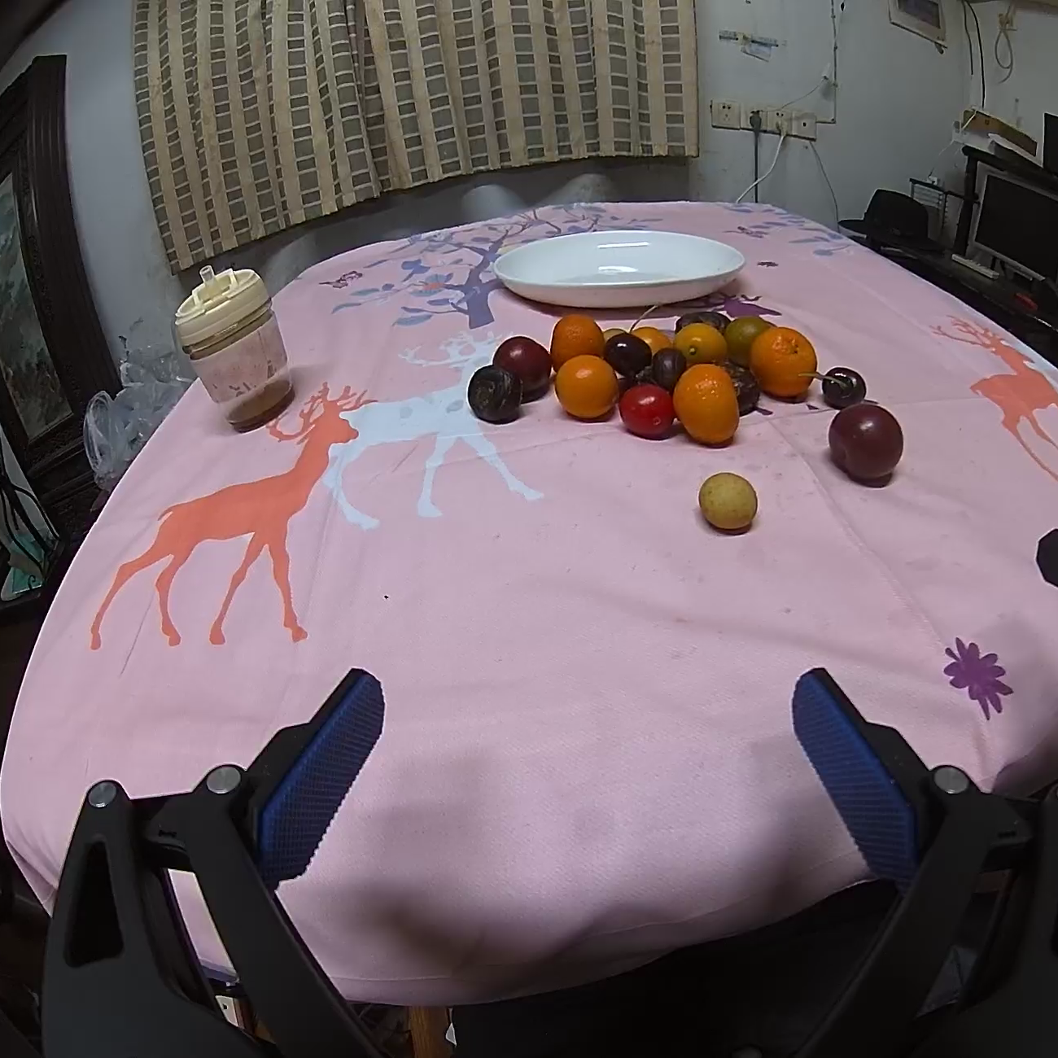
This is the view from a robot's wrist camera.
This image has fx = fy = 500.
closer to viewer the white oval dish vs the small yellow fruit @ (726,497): The small yellow fruit
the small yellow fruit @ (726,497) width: 1.0 inches
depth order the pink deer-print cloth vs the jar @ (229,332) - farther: The jar
